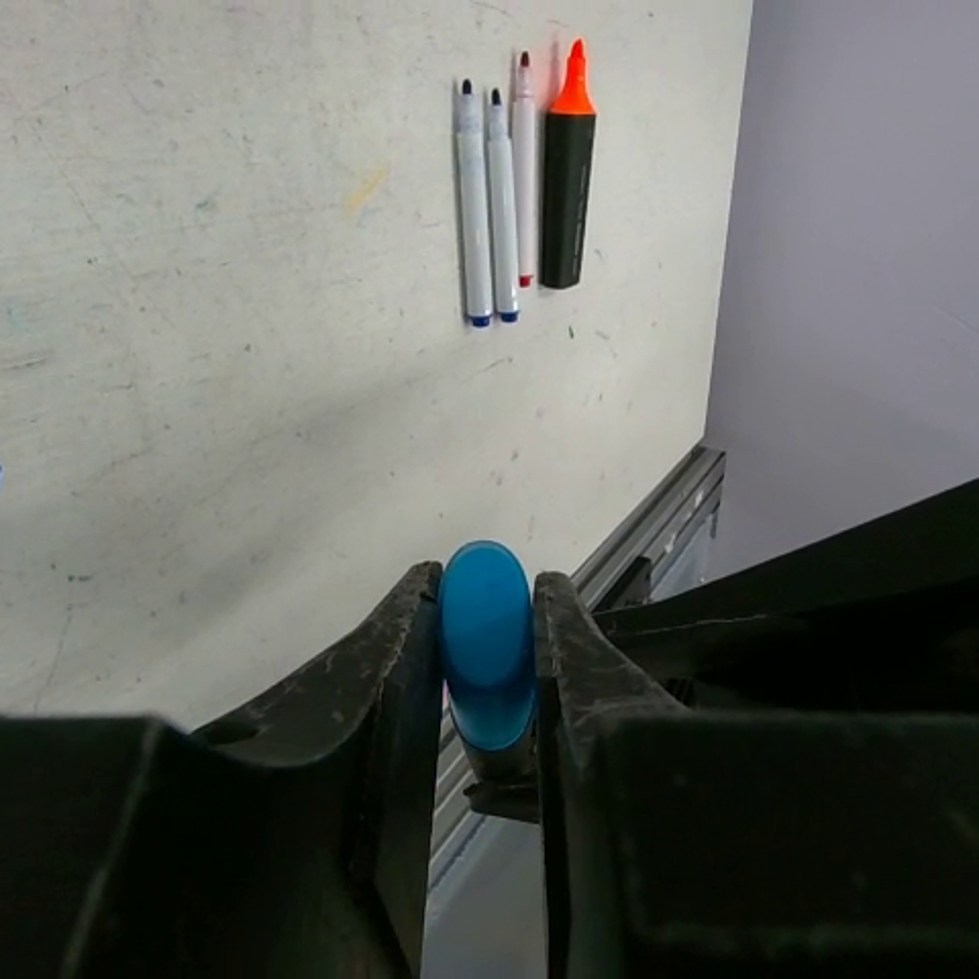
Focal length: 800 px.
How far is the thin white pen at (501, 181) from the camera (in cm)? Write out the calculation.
True size: about 8.6 cm
Edges: (496, 90), (509, 320)
Size in pixels = sqrt((509 - 496)^2 + (320 - 90)^2) = 230 px
Distance from the camera = focal length * true size / size in pixels = 800 * 8.6 / 230 = 29.9 cm
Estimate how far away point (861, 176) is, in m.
0.59
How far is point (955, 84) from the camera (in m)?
0.55
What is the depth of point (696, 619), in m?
0.17
